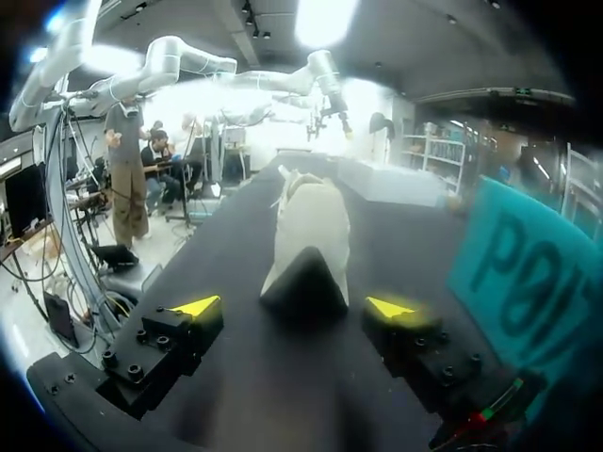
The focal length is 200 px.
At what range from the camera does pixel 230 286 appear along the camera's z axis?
213mm

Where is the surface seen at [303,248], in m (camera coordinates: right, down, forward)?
(0.007, 0.015, 0.157)

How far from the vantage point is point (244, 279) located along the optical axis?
0.747 feet

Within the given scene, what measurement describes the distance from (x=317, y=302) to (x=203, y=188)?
2175 millimetres

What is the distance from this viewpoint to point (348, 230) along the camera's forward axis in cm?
16.6

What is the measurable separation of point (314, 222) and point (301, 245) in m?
0.02

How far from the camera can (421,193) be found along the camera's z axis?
0.57 metres

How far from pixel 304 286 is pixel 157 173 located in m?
2.96

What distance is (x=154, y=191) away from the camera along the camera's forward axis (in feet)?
6.83

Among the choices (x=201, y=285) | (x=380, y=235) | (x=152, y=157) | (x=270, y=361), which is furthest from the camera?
(x=152, y=157)

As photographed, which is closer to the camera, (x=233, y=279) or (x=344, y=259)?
(x=344, y=259)

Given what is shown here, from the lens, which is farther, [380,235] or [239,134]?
[239,134]

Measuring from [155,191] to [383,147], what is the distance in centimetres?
485.3

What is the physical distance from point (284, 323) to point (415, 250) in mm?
266

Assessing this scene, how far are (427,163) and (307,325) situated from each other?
14.827 ft

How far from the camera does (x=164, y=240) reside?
1.74 m

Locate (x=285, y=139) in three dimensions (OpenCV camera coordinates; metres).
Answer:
(-0.235, -1.997, 4.175)

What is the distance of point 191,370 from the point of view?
0.218ft

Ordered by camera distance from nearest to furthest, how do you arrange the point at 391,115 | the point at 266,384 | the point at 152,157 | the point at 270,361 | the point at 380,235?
the point at 266,384, the point at 270,361, the point at 380,235, the point at 152,157, the point at 391,115

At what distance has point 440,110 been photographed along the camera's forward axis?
317.9cm

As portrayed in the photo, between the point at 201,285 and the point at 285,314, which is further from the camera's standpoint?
the point at 201,285

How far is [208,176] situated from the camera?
211.1 cm

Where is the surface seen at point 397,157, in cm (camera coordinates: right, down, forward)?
(262.8, -183.1, 443.7)
